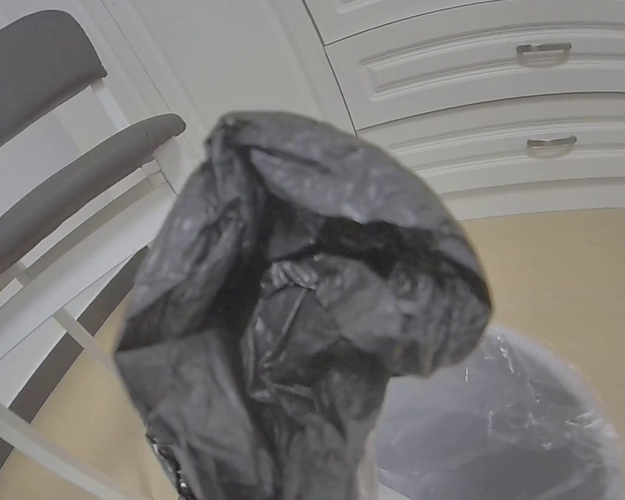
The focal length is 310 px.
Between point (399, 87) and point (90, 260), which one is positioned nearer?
point (90, 260)

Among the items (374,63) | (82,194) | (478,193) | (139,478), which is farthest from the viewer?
(478,193)

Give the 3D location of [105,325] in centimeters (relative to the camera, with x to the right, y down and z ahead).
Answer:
(-77.0, 25.4, 97.4)

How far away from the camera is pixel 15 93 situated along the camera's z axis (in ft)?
1.255

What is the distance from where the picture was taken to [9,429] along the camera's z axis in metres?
0.204

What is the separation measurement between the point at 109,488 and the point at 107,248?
35.2 centimetres

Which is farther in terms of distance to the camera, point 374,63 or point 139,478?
point 374,63

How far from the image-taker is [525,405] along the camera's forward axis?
0.527 ft

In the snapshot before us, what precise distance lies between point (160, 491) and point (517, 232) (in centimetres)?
87.6

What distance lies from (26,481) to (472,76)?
53.75 inches

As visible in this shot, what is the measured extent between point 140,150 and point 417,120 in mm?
574

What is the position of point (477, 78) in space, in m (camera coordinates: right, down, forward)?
(0.317, -0.333, 0.557)

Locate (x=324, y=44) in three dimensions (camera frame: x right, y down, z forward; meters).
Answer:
(0.037, -0.410, 0.594)

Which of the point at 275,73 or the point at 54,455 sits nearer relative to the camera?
the point at 54,455

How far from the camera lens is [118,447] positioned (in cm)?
47.4

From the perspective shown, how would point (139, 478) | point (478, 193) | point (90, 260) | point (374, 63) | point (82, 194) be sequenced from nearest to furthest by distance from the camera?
point (82, 194), point (90, 260), point (139, 478), point (374, 63), point (478, 193)

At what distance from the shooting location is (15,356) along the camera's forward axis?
0.660 metres

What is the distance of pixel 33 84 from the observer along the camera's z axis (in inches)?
15.73

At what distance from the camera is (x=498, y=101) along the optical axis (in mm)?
573

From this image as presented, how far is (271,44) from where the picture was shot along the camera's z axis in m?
0.611

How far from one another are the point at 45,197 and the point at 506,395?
0.368 m

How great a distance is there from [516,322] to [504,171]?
0.346 metres

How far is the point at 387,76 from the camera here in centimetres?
60.1
